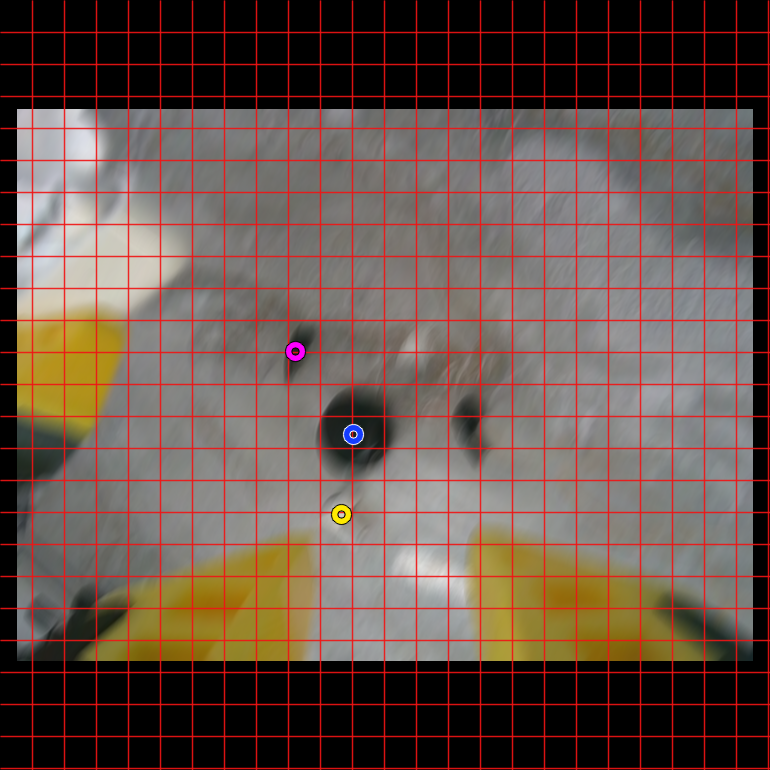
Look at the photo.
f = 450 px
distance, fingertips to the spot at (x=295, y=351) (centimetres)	23.8
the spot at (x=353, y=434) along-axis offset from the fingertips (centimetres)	16.5
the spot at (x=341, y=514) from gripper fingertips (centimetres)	20.1
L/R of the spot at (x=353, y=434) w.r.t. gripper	left
